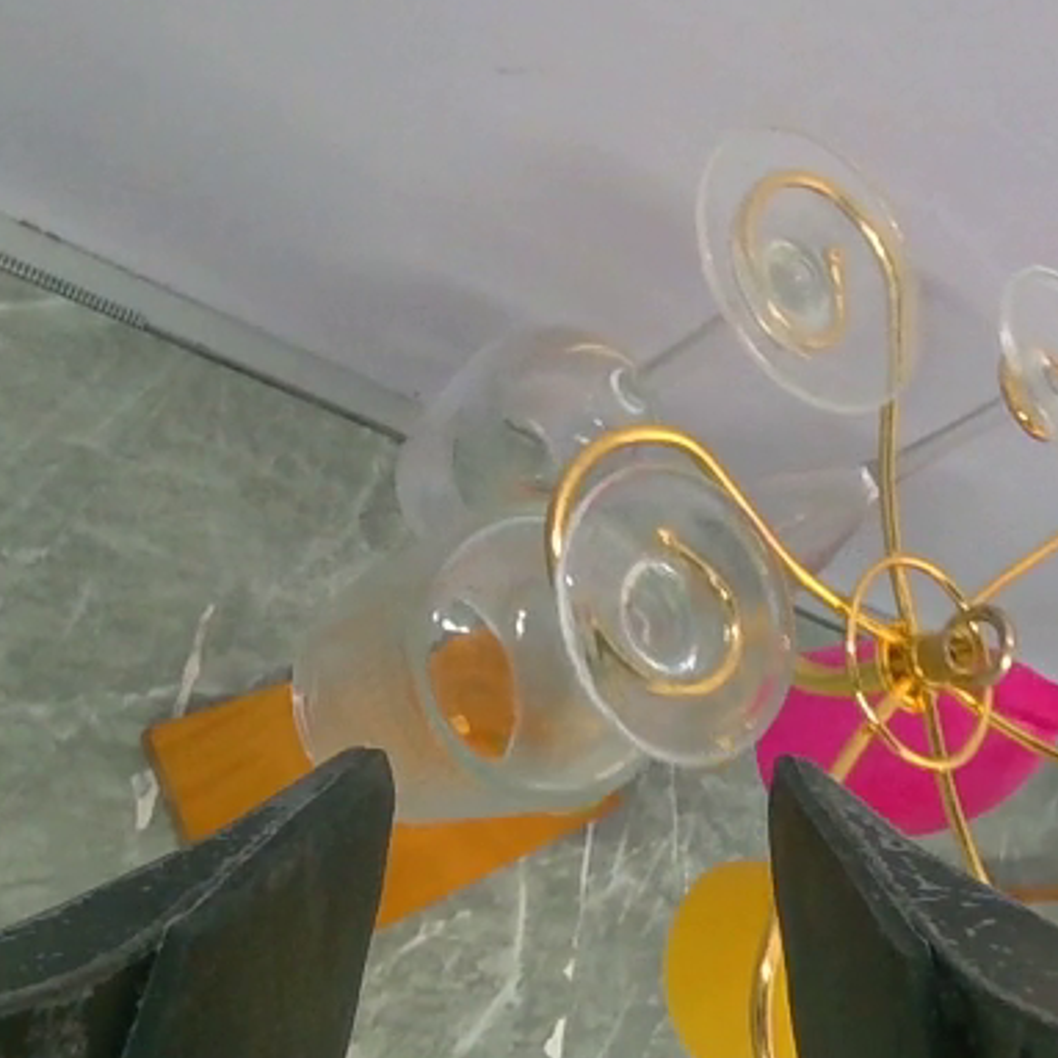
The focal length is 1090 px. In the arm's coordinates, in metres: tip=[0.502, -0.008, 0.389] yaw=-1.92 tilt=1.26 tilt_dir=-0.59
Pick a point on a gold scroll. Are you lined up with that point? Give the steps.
Gold scroll: pixel (562, 504)
Where the gripper would land if lowered vertically: (102, 918)
Gap right in the image: about 0.007 m
Gap up in the image: about 0.057 m
Image right, in the arm's axes = (cos(yaw), sin(yaw)) = (cos(-1.92), sin(-1.92)) = (-0.342, -0.940)
Image up, in the arm's axes = (-sin(yaw), cos(yaw)) = (0.940, -0.342)
Move = gap right * image right + gap up * image up = 0.007 * (-0.342, -0.940) + 0.057 * (0.940, -0.342) = (0.051, -0.026) m
Target = tip + move = (0.502, -0.008) + (0.051, -0.026) = (0.553, -0.034) m
Length of the move = sqrt(0.051^2 + (-0.026)^2) = 0.057 m
Lined up (within 0.02 m)? 0.057 >= 0.02, so no
